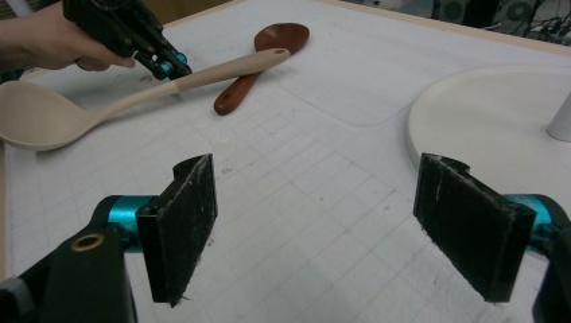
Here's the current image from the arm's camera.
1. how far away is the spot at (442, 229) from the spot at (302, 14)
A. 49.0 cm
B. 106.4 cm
A
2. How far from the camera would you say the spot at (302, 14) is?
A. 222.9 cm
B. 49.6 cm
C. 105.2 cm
B
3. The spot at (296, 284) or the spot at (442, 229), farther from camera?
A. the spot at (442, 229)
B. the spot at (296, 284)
B
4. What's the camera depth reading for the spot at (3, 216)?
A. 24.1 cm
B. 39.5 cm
A
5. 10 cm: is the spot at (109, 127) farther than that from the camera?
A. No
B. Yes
B
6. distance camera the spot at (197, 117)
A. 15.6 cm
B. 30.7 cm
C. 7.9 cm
B
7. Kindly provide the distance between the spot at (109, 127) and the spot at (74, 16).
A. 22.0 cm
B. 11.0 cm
B
